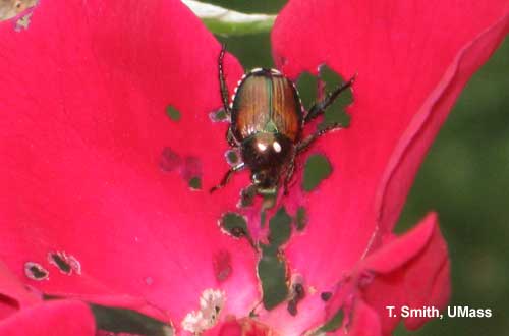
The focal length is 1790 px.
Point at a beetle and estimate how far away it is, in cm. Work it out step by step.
Position in the image: (269, 125)
Endpoints: (265, 193), (273, 69)
Apparent size = √((273 − 265)² + (193 − 69)²) = 124 px
Physical size ≈ 1.1 cm
Distance = focal length × physical size / apparent size = 1790 × 1.1 / 124 = 15.9 cm
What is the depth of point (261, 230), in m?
0.16
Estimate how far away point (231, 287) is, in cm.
16.2
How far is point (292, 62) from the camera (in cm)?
15.3
